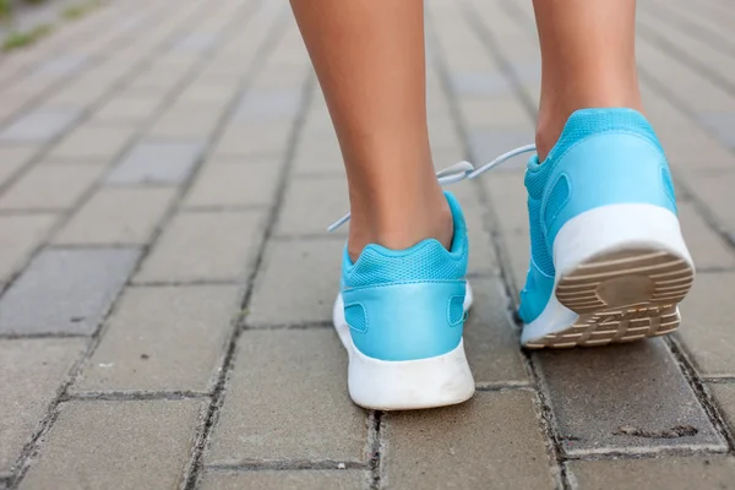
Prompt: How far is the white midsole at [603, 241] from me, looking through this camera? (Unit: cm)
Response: 66.5

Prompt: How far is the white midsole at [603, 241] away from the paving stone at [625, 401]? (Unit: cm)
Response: 14.8

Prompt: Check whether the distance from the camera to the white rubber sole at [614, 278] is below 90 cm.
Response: yes

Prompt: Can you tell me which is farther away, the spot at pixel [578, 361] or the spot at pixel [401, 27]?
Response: spot at pixel [578, 361]

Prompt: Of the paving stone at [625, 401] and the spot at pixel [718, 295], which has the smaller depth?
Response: paving stone at [625, 401]

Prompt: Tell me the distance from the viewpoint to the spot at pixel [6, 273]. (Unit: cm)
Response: 98.6

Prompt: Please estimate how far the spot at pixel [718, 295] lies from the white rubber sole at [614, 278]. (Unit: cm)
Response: 25.8

